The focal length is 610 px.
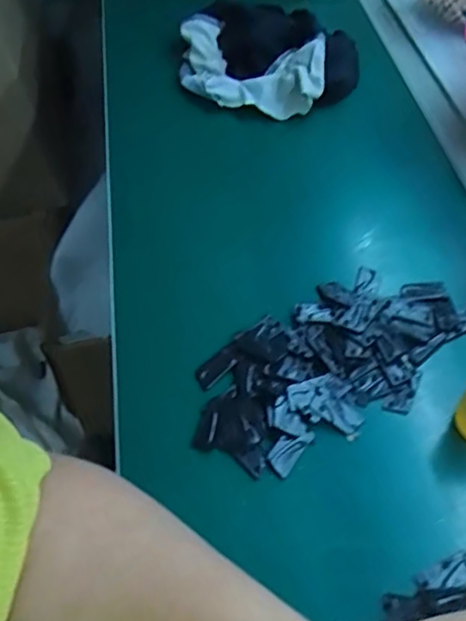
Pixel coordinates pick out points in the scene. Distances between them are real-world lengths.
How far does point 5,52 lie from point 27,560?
2.234 ft

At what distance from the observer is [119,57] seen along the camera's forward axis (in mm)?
600

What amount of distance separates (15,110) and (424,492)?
74.3 cm

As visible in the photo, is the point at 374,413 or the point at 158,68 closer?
the point at 374,413

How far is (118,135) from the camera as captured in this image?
55.9 cm

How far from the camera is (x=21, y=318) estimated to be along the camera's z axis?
1134 mm

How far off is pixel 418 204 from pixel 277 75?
0.179 metres

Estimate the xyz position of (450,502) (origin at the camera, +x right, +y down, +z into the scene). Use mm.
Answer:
(127, 112, 363)

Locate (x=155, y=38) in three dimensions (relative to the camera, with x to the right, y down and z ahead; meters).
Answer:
(-0.081, -0.283, 0.618)

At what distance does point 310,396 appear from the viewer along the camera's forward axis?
15.47 inches

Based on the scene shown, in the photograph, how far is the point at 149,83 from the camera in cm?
58.0

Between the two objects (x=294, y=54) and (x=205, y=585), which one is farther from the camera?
(x=294, y=54)

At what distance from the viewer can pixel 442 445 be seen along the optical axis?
385 millimetres

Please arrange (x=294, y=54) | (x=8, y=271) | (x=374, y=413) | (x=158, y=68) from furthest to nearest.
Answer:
(x=8, y=271)
(x=158, y=68)
(x=294, y=54)
(x=374, y=413)

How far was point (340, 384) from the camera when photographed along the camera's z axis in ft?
1.310

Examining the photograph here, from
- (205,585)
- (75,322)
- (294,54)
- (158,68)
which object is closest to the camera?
(205,585)

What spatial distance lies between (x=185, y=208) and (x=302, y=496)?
29.5 cm

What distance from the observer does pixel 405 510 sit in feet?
1.184

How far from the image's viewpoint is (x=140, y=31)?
0.620 metres

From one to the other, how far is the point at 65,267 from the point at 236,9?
0.463 metres

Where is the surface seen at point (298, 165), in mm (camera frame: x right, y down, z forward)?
(64, -142, 588)

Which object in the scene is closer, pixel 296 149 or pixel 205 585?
pixel 205 585

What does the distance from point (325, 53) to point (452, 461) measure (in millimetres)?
358
